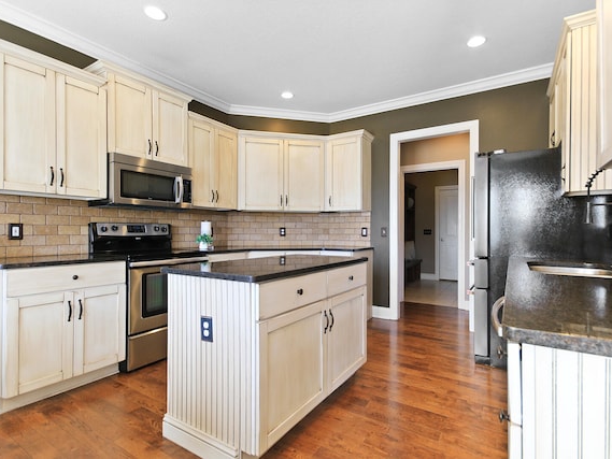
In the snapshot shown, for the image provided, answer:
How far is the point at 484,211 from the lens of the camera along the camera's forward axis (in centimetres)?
272

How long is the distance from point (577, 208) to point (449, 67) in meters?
1.78

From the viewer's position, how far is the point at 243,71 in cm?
343

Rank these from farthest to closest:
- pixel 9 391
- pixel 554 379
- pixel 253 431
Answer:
pixel 9 391 → pixel 253 431 → pixel 554 379

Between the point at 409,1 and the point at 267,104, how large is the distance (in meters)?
2.41

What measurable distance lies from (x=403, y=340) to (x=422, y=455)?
1.78 meters

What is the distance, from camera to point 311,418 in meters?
1.96

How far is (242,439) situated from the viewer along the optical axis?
60.2 inches

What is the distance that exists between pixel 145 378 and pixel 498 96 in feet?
14.0

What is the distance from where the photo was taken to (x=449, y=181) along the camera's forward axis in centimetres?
722

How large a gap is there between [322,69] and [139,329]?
114 inches

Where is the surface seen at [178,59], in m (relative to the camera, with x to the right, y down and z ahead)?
(-1.20, -1.60, 3.17)

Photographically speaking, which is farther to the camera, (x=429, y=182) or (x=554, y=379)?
(x=429, y=182)

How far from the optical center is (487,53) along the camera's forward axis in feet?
9.91

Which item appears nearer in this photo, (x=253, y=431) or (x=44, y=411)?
(x=253, y=431)

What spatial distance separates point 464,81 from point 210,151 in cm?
289

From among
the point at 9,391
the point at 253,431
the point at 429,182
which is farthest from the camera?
the point at 429,182

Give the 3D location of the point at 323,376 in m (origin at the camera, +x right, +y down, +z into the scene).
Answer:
(0.10, 0.87, 1.99)

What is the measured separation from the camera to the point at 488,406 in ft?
6.78

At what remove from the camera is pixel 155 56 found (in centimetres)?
311

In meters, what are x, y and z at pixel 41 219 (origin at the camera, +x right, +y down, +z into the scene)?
(-2.03, -0.07, 2.62)

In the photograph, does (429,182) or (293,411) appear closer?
(293,411)

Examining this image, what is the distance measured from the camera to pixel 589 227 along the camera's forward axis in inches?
92.8
